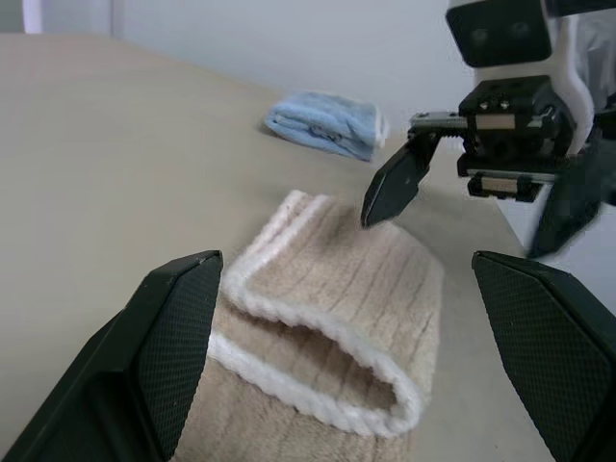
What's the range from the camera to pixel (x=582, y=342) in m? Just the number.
0.063
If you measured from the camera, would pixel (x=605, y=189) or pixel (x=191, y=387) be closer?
pixel (x=191, y=387)
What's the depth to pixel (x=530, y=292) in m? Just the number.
0.078
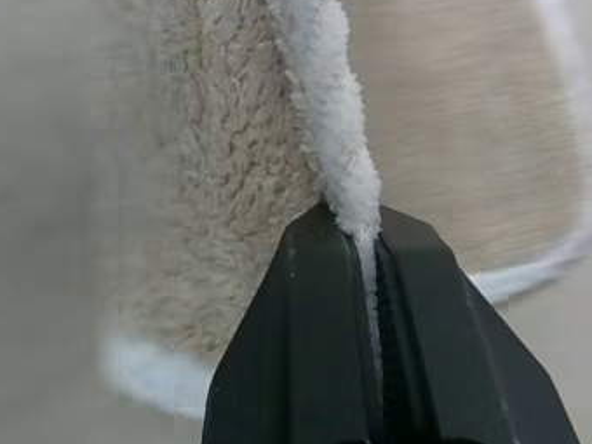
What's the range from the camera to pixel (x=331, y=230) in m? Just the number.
0.082
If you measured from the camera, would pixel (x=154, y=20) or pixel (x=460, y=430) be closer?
pixel (x=460, y=430)
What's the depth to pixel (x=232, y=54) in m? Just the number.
0.097
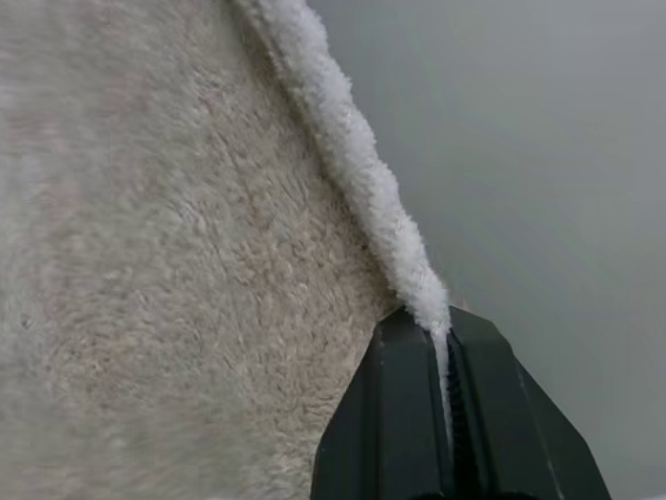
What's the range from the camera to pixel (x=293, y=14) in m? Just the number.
0.088
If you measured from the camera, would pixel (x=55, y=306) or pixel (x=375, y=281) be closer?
pixel (x=375, y=281)
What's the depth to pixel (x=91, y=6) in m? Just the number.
0.114
